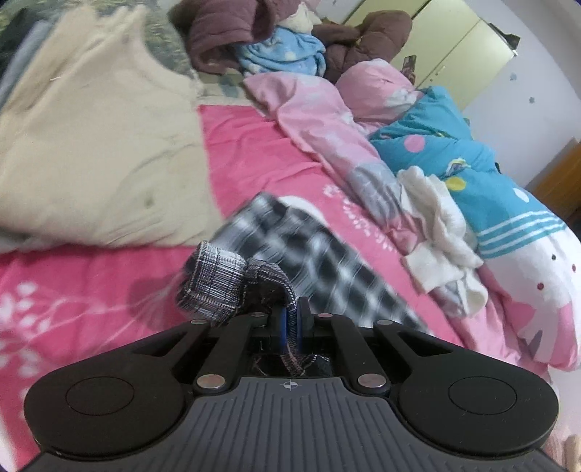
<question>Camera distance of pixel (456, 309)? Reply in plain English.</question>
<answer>From where the picture was taken, pixel (456, 309) is about 19.3 inches away.</answer>
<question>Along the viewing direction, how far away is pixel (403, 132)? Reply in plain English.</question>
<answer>Relative to the camera, pixel (403, 132) sits at a depth of 25.5 inches.</answer>
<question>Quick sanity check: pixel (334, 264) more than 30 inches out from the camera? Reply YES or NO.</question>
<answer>NO</answer>
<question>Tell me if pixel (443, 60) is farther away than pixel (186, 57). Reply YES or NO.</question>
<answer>YES</answer>
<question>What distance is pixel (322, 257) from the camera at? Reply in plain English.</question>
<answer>From the lens, pixel (322, 257) is about 14.3 inches away.</answer>
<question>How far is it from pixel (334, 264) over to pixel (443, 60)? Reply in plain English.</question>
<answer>The distance separating pixel (334, 264) and pixel (443, 60) is roughly 72.0 inches.</answer>
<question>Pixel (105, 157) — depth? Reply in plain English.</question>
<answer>Pixel (105, 157) has a depth from the camera of 6.9 inches.</answer>
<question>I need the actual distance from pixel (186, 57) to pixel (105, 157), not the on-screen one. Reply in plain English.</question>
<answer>Pixel (186, 57) and pixel (105, 157) are 11.8 inches apart.</answer>
